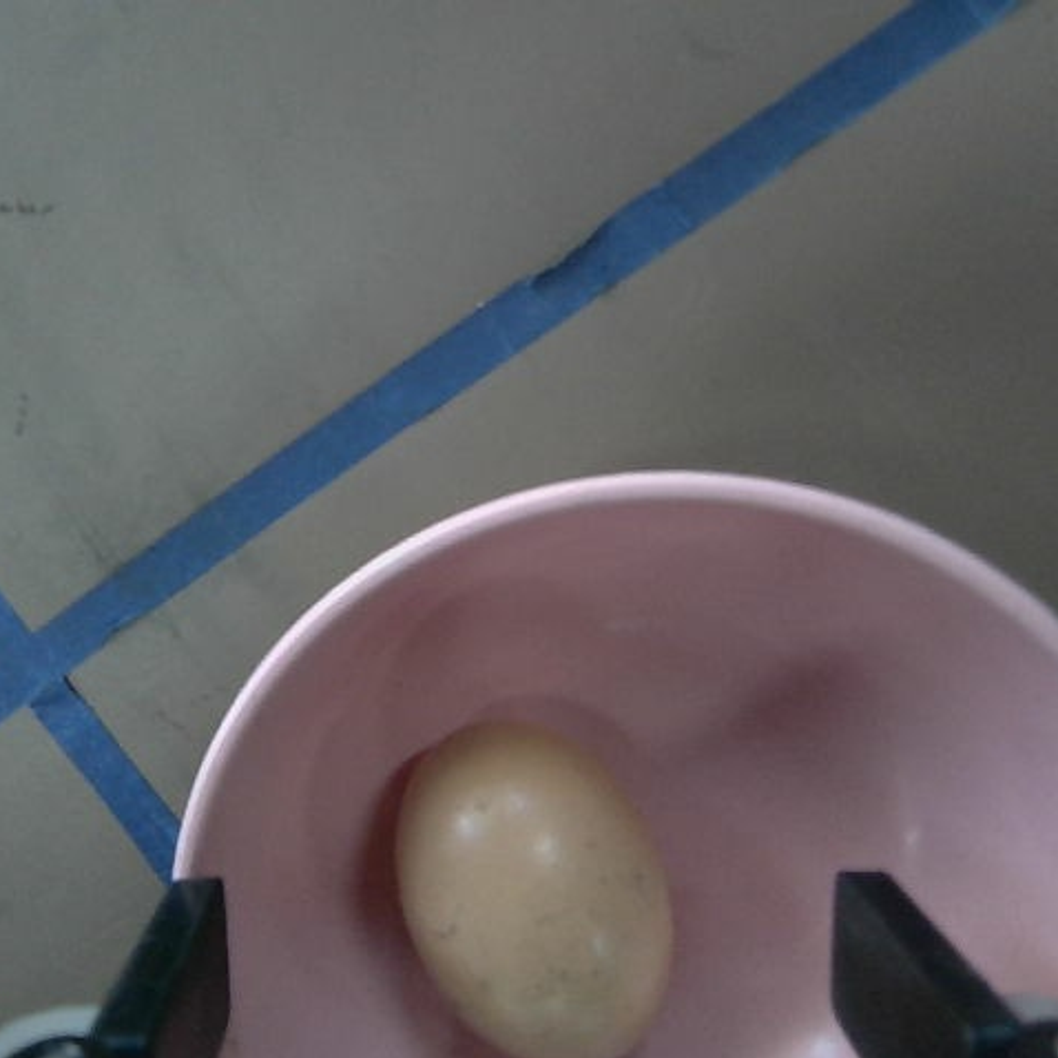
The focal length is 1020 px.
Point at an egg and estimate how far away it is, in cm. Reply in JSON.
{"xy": [534, 886], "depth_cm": 15.8}
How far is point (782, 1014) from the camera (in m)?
0.182
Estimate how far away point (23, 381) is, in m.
0.192
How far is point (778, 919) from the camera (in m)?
0.184
